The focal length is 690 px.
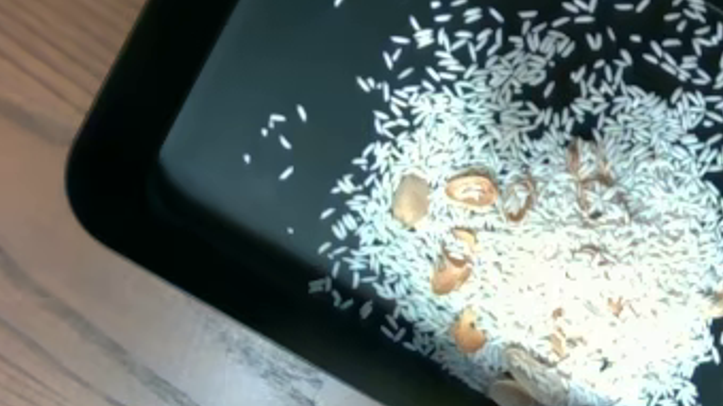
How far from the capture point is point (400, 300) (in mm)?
261

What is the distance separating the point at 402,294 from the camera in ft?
0.85

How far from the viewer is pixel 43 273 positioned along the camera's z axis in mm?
284

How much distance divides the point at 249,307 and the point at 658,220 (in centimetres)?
15.2

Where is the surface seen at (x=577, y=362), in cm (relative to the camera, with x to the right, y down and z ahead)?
(8.1, 6.0, 25.2)

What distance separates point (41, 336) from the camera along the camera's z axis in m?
0.29

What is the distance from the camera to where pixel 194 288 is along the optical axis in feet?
0.79

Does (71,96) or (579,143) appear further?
(71,96)

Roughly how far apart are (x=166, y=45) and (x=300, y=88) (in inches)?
1.93

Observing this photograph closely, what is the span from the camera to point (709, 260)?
24.4cm

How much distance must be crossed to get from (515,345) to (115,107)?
0.16m

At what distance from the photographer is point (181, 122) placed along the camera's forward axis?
0.27 m

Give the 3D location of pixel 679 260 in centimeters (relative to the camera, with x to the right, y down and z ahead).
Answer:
(11.8, 2.1, 24.5)

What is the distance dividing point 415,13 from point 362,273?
3.89 inches

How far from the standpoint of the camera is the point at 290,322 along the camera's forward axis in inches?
10.09

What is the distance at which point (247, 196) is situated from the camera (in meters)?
0.27

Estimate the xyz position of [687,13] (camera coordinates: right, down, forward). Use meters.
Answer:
(0.120, -0.069, 0.241)

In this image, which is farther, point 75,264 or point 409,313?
point 75,264

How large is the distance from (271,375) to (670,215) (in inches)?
6.46

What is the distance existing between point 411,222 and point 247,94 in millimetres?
78

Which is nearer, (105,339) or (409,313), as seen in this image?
(409,313)
